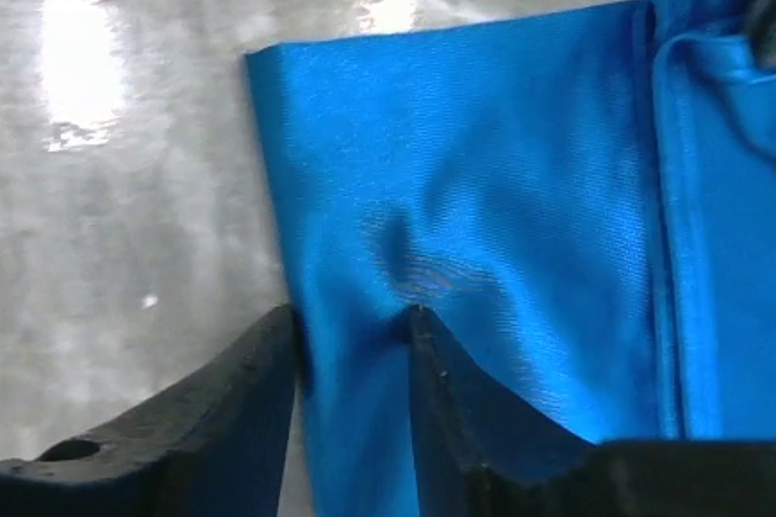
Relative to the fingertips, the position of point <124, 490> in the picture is lower.
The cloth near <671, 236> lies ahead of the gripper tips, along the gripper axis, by 0.8 inches.
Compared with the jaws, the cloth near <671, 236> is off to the right.
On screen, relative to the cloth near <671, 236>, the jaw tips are lower.
